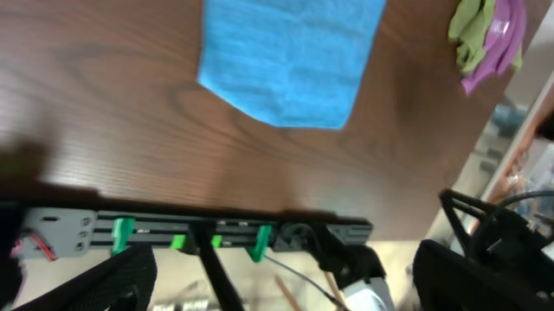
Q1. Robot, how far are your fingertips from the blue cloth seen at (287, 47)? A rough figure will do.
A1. 38 centimeters.

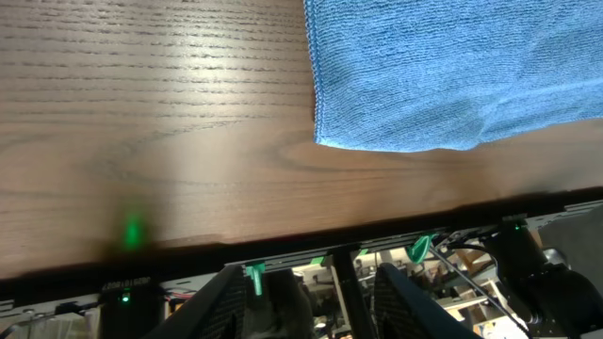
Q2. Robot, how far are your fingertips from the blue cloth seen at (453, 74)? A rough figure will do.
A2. 17 centimeters.

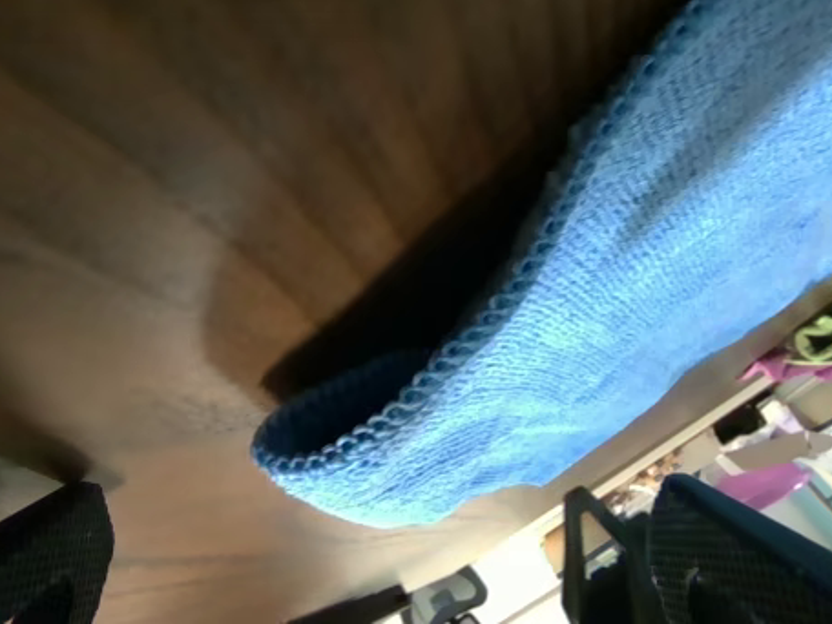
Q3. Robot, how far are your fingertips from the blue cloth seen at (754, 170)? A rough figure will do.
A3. 11 centimeters.

